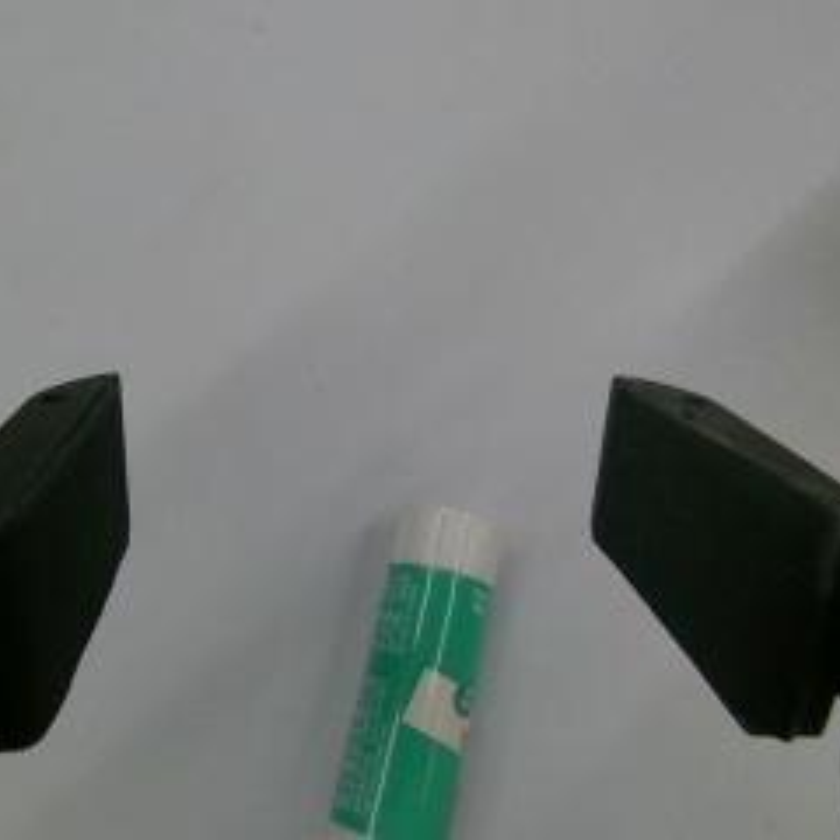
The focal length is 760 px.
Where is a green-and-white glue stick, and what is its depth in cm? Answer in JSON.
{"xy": [421, 673], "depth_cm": 16.4}
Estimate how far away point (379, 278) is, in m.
0.23
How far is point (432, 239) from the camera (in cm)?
22.9
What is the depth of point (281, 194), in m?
0.24
